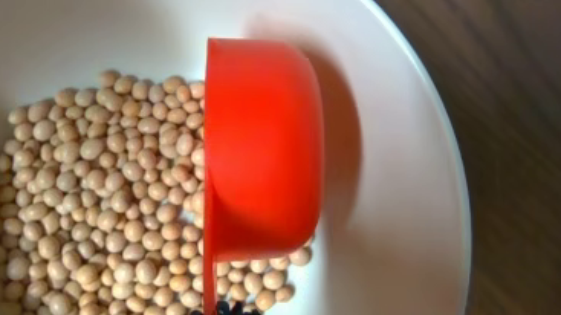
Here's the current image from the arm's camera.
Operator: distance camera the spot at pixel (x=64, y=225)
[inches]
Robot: 6.6 in.
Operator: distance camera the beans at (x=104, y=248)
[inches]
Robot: 6.7 in.
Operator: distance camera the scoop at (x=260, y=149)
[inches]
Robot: 4.4 in.
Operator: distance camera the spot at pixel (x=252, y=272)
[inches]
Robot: 6.9 in.
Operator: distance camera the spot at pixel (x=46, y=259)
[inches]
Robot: 6.4 in.
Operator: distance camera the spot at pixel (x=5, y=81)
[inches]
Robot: 6.2 in.
